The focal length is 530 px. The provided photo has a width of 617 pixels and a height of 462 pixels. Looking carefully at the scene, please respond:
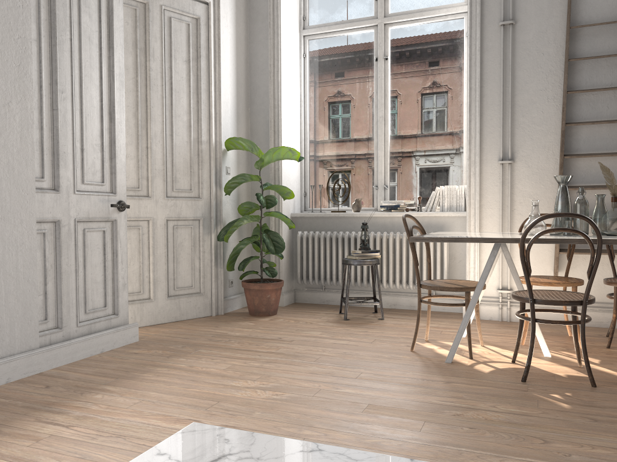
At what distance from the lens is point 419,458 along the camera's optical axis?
2.00 m

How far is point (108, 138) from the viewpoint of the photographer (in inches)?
146

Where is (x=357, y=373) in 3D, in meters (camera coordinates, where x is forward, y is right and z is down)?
(3.07, 0.28, 0.79)

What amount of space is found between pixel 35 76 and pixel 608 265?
4325mm

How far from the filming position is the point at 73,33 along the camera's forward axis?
3.40 m

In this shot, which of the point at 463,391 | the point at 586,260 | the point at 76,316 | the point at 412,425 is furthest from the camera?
the point at 586,260

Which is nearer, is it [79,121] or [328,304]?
[79,121]

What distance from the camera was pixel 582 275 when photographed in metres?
4.35

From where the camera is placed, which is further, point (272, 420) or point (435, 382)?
point (435, 382)

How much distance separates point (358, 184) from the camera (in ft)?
18.3

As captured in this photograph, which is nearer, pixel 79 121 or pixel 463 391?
pixel 463 391

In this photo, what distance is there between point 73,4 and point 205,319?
264 cm

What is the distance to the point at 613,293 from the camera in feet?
12.6

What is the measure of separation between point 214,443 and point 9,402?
192cm

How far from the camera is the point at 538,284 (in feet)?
12.0

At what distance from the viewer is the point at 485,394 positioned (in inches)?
106

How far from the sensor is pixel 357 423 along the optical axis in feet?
7.64

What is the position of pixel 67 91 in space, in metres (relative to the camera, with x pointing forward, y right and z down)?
(3.35, -1.51, -0.91)

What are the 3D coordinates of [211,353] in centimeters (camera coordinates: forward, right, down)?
(354, -64, 78)

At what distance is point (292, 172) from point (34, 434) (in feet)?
12.4

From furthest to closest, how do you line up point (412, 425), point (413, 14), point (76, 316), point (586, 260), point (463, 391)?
point (413, 14) > point (586, 260) > point (76, 316) > point (463, 391) > point (412, 425)

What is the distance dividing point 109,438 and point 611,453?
197cm

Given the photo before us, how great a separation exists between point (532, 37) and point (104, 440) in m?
4.29
